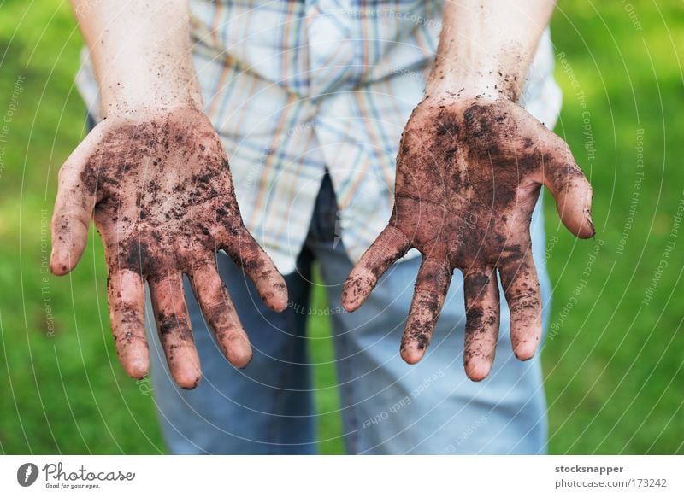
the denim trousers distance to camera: 44.4 inches.
